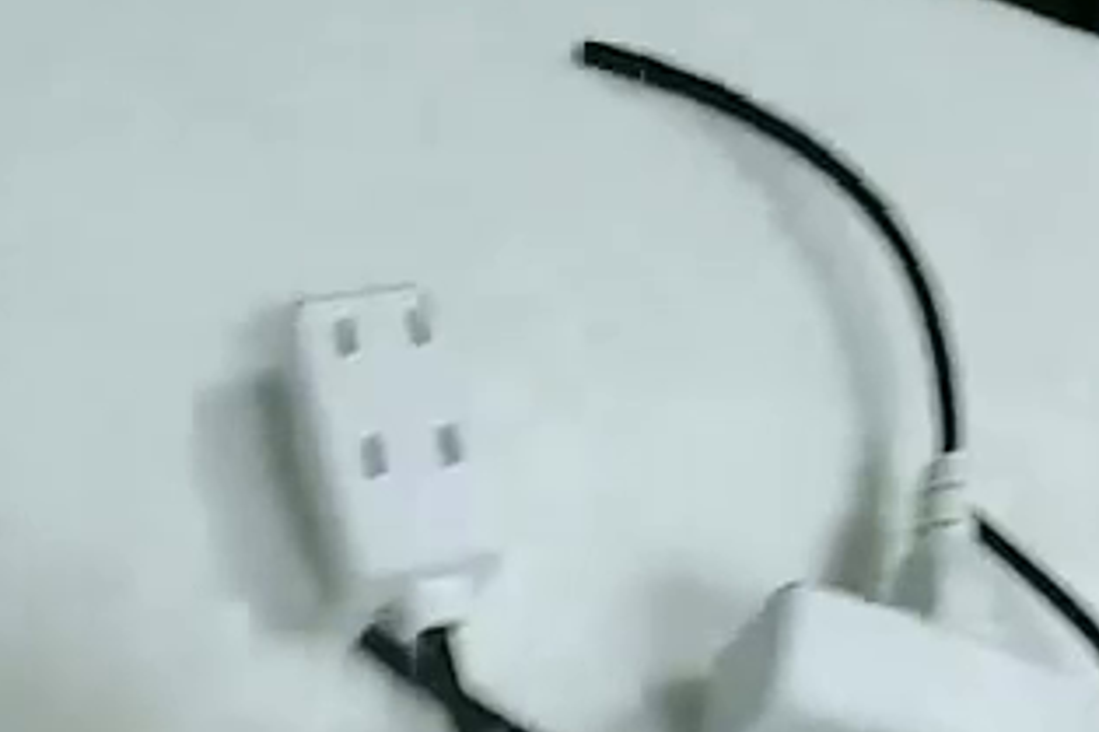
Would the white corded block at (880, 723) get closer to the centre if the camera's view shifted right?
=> yes
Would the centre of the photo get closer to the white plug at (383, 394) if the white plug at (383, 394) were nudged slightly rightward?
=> yes
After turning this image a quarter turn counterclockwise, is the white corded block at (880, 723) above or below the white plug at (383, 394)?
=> above
